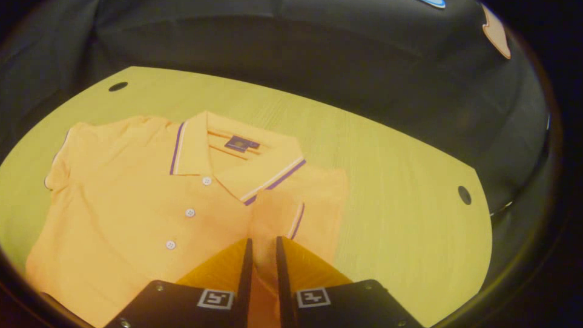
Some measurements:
[INFO] viewer distance to the spot at x=294, y=60: 34.3 cm.
[INFO] depth to the spot at x=217, y=242: 15.3 cm.
[INFO] the spot at x=126, y=204 distance from viewpoint: 14.5 cm.
[INFO] depth of the spot at x=165, y=116: 25.6 cm.
[INFO] the spot at x=367, y=62 camera distance: 31.2 cm.
[INFO] viewer distance to the spot at x=267, y=259: 13.7 cm.
[INFO] dist the spot at x=294, y=60 to the spot at x=267, y=259: 38.6 cm.
